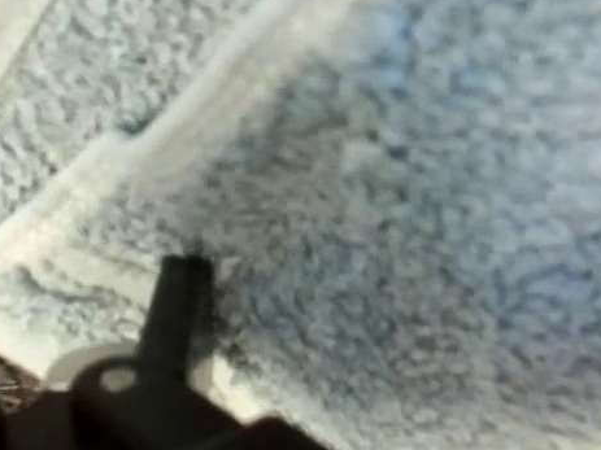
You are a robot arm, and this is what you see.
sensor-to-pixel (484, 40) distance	4.6 inches
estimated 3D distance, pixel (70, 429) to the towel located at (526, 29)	2.8 inches
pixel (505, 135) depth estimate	4.9 inches
